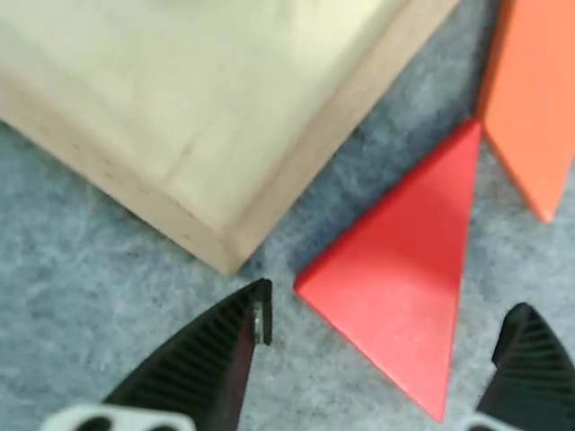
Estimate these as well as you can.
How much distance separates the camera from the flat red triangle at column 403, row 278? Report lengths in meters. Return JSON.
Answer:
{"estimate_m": 0.115}
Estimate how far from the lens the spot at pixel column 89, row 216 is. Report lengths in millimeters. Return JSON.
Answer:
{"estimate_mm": 122}
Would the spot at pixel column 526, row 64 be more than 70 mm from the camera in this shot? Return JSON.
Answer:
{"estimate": true}
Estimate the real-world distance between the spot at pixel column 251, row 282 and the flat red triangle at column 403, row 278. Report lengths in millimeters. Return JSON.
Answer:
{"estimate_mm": 47}
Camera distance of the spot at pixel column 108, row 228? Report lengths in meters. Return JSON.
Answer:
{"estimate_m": 0.123}
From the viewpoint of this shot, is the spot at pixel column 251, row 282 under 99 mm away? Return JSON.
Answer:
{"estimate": false}
